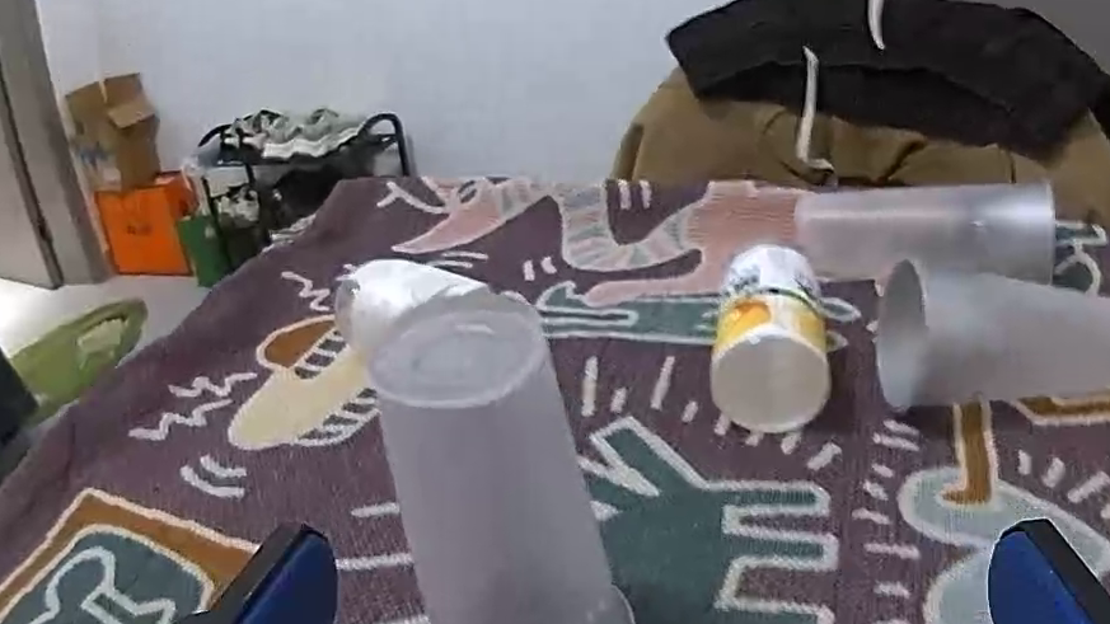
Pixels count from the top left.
> Is the horizontal gap from the white-wrapped cup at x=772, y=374 to the left edge bigger than half the image width?
Yes
> If someone looks at this photo as it is, which side, right or left, should they search for the white-wrapped cup?
Right
